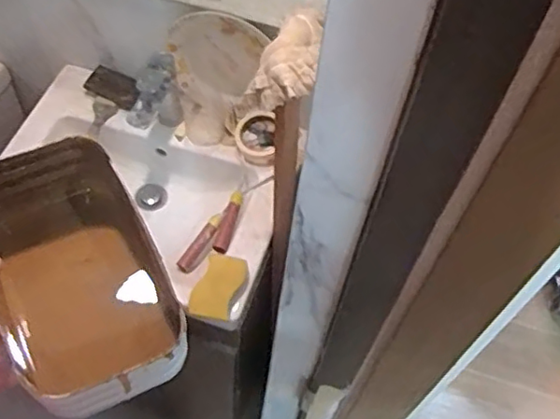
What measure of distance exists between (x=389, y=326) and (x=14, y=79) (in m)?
1.196

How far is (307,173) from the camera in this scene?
1.395ft

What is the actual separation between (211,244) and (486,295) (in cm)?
73.3

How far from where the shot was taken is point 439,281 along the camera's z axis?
0.424 m

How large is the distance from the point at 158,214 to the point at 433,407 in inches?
39.18

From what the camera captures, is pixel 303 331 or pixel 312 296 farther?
pixel 303 331

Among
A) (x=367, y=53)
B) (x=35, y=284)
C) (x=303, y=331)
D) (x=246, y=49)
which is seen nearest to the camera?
(x=367, y=53)

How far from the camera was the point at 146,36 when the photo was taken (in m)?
1.182

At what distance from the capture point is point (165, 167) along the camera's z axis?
4.130 feet

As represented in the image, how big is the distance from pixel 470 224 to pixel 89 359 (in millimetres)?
271

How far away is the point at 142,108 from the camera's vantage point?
109.4 cm

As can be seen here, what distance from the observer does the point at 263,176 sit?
1.185 m

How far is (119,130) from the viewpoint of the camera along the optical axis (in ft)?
4.037

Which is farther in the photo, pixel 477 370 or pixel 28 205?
pixel 477 370

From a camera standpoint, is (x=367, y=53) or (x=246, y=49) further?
(x=246, y=49)

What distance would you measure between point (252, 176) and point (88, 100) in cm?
39.1

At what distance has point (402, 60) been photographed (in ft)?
1.051

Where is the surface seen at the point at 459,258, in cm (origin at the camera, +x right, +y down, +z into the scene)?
(11.2, 3.1, 39.6)

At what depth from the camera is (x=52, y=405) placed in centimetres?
37.0

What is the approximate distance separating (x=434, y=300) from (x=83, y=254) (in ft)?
0.856

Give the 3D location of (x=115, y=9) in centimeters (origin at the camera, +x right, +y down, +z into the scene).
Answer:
(-31.3, -38.0, 116.9)

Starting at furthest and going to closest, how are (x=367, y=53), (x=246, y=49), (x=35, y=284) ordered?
1. (x=246, y=49)
2. (x=35, y=284)
3. (x=367, y=53)

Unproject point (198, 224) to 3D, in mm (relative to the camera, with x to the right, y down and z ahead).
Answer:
(-151, 28, 1141)
